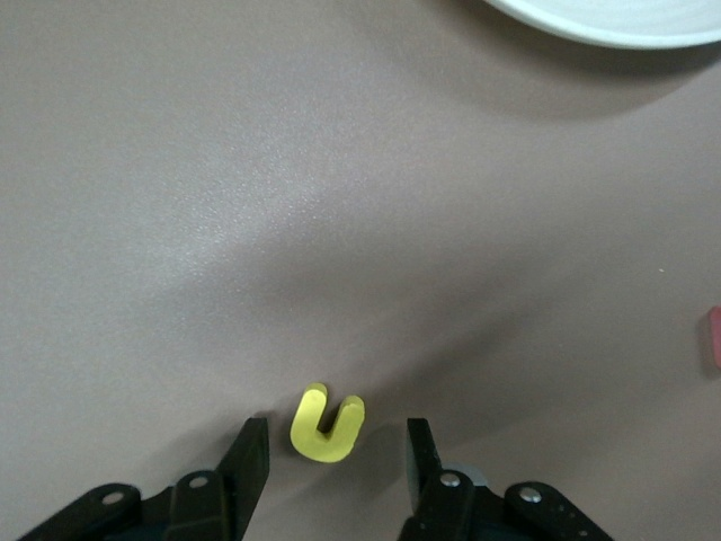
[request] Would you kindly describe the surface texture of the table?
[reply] The table has a fine, slightly grainy texture with a soft sheen where the light hits it.
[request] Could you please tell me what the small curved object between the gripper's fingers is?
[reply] It is a yellow piece shaped like the letter U.
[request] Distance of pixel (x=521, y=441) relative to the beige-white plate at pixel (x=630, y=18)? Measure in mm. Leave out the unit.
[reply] 156
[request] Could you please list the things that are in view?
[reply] In view are a yellow U-shaped piece, part of a white round dish, the edge of a pinkish-red object, and two black gripper fingers over a greyish-beige surface.
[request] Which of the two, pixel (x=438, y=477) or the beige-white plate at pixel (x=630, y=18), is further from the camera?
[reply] beige-white plate at pixel (x=630, y=18)
